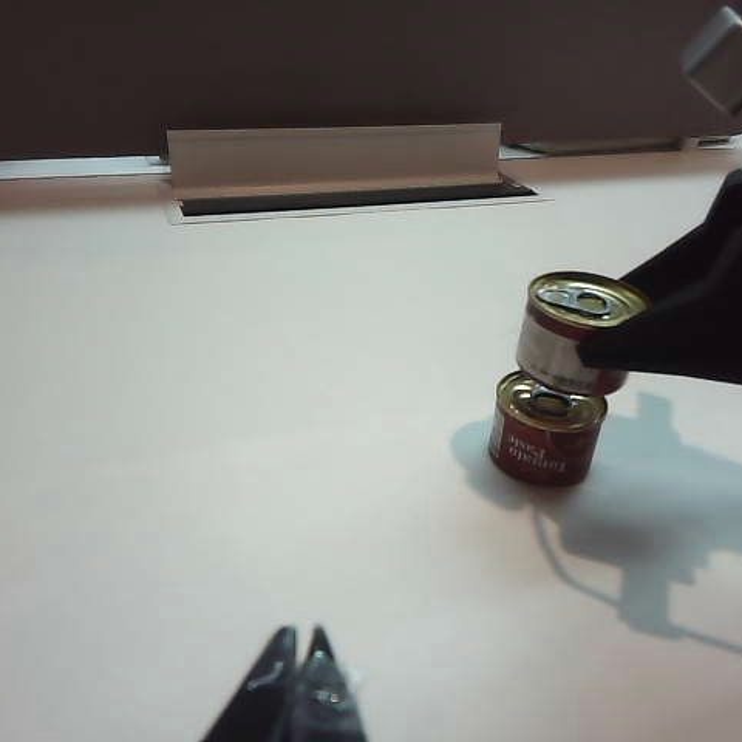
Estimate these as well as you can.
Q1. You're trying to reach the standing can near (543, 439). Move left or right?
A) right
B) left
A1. A)

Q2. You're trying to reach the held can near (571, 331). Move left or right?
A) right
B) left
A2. A)

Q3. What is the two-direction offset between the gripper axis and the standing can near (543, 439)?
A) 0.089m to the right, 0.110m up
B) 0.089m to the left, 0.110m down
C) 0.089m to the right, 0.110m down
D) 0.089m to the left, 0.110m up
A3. C)

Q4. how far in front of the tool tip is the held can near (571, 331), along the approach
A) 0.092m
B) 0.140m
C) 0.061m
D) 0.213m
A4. D)

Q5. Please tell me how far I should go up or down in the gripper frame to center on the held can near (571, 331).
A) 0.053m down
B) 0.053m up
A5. A)

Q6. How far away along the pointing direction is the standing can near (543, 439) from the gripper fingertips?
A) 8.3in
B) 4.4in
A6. A)

